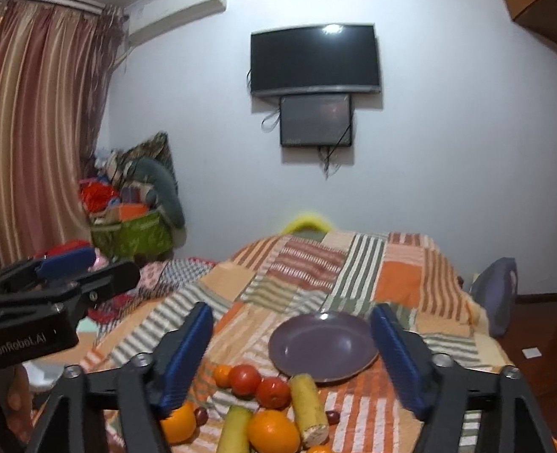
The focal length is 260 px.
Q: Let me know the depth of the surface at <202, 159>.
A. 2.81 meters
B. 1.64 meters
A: B. 1.64 meters
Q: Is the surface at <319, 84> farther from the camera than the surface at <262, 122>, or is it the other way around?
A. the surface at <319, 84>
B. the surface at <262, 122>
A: B. the surface at <262, 122>
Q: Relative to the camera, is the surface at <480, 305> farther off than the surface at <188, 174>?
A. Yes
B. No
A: B. No
